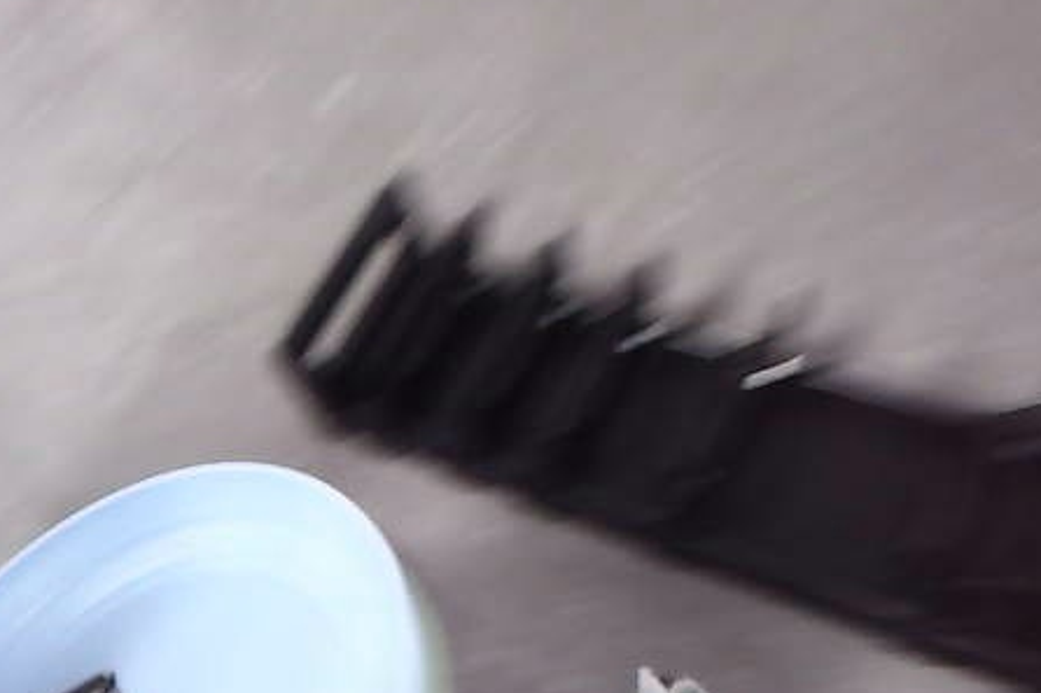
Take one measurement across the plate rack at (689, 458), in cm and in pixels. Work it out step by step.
Real size: about 12.2 cm
Opposite edges: (689, 566), (778, 335)
Apparent size = sqrt((778 - 689)^2 + (566 - 335)^2) = 248 px
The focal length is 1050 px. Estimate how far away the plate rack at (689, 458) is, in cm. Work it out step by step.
Distance = focal length * real size / apparent size = 1050 * 12.2 / 248 = 51.7 cm
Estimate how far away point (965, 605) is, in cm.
43.5
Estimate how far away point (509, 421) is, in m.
0.529
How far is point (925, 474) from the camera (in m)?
0.472
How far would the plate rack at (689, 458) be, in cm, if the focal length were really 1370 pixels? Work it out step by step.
Distance = focal length * real size / apparent size = 1370 * 12.2 / 248 = 67.4 cm
